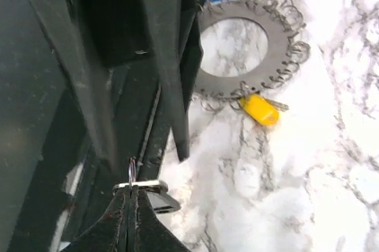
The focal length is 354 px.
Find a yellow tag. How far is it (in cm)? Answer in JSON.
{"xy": [259, 109], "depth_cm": 36.7}
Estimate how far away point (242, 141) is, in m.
0.371
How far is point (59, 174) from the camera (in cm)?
41.7
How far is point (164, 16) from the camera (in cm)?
13.7
